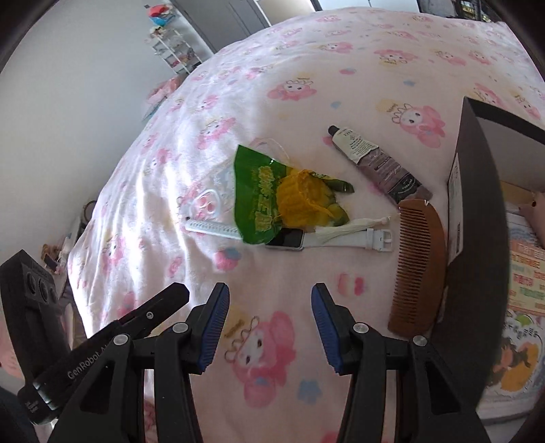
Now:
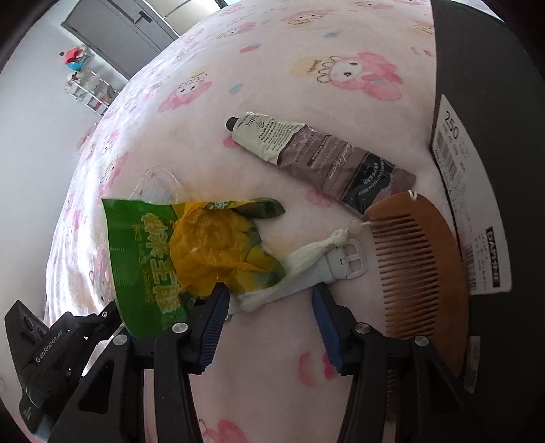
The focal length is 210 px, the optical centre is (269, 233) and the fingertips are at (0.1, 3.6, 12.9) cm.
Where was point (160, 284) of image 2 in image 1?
[260, 212]
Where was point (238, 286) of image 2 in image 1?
[316, 222]
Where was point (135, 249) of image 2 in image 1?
[251, 184]
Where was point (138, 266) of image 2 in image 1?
[251, 195]
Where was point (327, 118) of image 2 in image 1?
[392, 146]
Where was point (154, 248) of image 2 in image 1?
[263, 188]
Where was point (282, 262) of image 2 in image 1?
[347, 216]
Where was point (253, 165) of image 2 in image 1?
[342, 159]
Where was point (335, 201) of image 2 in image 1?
[384, 193]
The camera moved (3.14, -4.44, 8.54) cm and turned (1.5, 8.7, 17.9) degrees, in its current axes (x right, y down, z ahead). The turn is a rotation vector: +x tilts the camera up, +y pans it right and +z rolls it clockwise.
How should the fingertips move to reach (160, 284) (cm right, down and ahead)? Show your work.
Same point in image 1: (260, 212)
Lens distortion: too large to triangulate
Depth: about 12.7 cm
Right of the camera: about -7.4 cm
Down from the camera: about 3.5 cm
From the fingertips = (right, down, depth) - fingertips = (-7.4, 3.5, 12.7) - (0.1, 3.6, 12.9) = (-7.5, -0.1, -0.2) cm
Is that point where the fingertips would close? no
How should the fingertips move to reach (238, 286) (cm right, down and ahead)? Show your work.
Same point in image 1: (316, 222)
Lens distortion: small
Without the rotation = (316, 222) rotated by (-1.5, -8.7, -17.9) degrees = (279, 219)
Shift in y = 219 - 286 = -67 px
Pixels from centre = 219 - 233 = -14 px
Depth = (focal length * move down - pixels from centre * move ahead) / shift = (210 * (-4.44) - (-14) * 8.54) / (-67) = (-932.4 - (-119.56)) / (-67) = -812.84 / (-67) = 12.1 cm
Right of the camera: about -1.9 cm
Down from the camera: about 3.2 cm
From the fingertips = (right, down, depth) - fingertips = (-1.9, 3.2, 12.1) - (0.1, 3.6, 12.9) = (-2.0, -0.4, -0.8) cm
Is that point where the fingertips would close? yes
